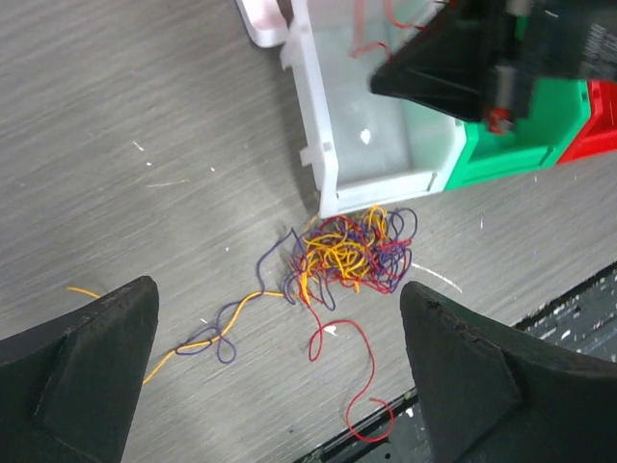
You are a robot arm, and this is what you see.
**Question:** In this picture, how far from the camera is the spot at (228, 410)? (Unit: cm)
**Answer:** 38.9 centimeters.

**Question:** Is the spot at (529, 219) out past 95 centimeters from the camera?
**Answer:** No.

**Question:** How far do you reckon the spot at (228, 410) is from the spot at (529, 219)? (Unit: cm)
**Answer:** 36.6 centimeters.

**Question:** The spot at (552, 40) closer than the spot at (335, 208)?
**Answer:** Yes.

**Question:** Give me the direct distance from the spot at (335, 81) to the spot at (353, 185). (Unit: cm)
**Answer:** 10.7 centimeters.

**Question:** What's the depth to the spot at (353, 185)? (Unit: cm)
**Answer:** 36.3 centimeters.

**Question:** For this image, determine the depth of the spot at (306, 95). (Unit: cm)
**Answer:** 35.5 centimeters.

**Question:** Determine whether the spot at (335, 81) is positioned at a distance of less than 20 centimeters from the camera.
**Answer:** No.

